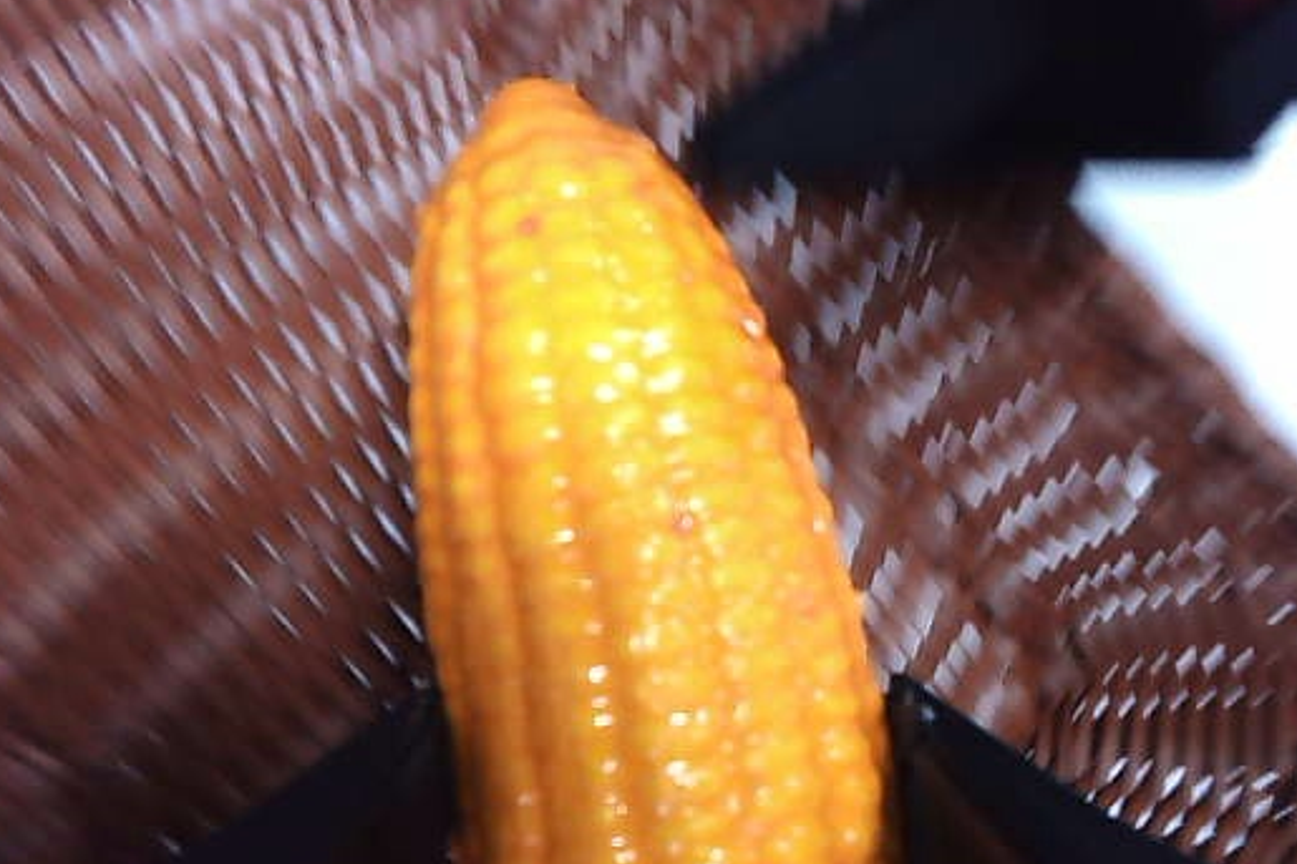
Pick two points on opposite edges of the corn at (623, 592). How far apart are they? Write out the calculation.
Actual span ≈ 5.8 cm
Edges: (427, 614), (845, 569)
Span in pixels = √((845 − 427)² + (614 − 569)²) = 420 px
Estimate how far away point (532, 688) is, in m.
0.143
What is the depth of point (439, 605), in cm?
15.5
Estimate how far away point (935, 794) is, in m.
0.133
